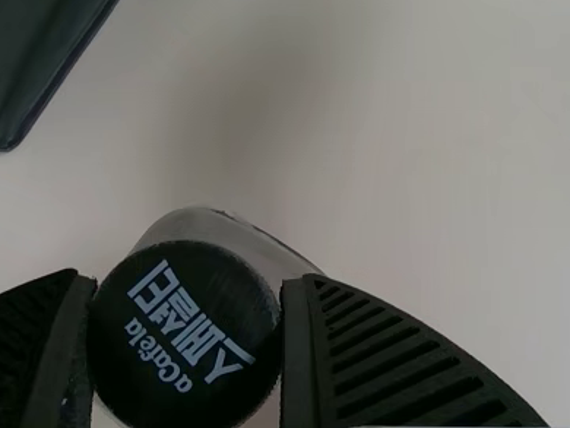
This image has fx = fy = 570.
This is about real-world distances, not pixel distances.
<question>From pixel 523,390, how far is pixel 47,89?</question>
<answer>302 millimetres</answer>
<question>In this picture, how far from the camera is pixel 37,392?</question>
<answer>83 millimetres</answer>
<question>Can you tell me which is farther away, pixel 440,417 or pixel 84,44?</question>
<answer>pixel 84,44</answer>
